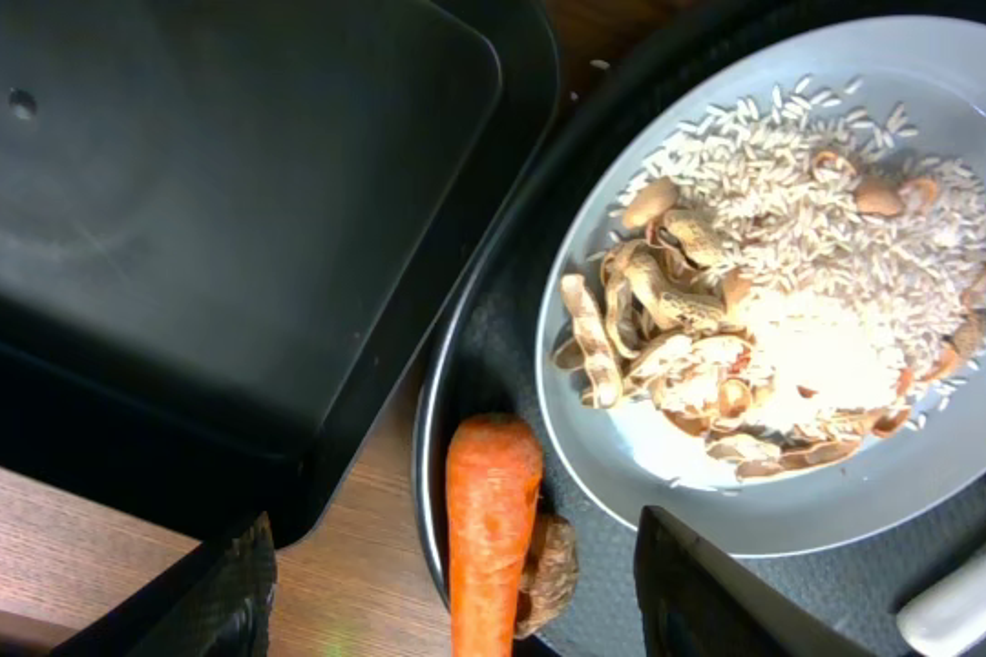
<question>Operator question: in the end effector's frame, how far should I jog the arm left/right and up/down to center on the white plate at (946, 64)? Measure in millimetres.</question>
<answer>Right: 140 mm, then up: 66 mm</answer>
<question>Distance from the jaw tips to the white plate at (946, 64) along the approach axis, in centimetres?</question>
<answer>11.4 cm</answer>
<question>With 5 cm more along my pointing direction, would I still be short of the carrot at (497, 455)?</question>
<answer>Yes</answer>
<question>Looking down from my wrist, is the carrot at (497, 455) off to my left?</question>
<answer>No</answer>
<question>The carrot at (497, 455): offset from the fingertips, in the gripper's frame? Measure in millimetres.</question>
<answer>Right: 13 mm, then down: 51 mm, then forward: 87 mm</answer>
